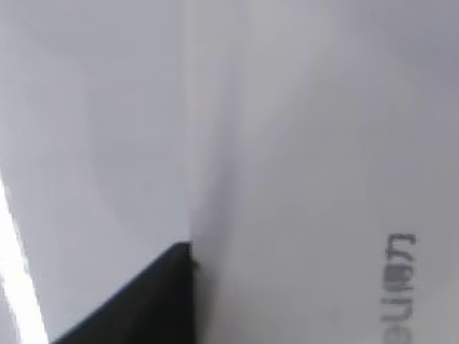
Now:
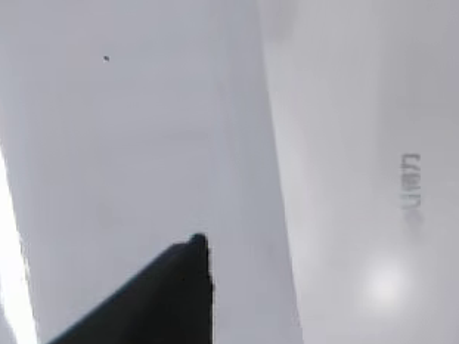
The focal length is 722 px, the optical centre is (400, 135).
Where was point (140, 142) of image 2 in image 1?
[66, 159]
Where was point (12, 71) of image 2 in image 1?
out of view
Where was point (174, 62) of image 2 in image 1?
[103, 63]
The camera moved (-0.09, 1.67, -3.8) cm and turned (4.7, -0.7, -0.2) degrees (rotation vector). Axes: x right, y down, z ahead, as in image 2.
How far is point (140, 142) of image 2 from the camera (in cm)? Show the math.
Same point in image 1: (66, 159)
Lens distortion: small
Corrected for the turn = (66, 159) rotated by (-4.7, 0.7, 0.2) degrees = (74, 217)
Shift in y = 217 - 142 = 75 px
Pixels from centre = 217 - 135 = 82 px
Depth = (focal length * move down - pixels from centre * move ahead) / shift = (722 * 1.67 - 82 * (-3.8)) / 75 = (1205.74 - (-311.6)) / 75 = 1517.34 / 75 = 20.2 cm
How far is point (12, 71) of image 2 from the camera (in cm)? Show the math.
Same point in image 1: out of view, so can't triangulate
Estimated depth: about 19.7 cm
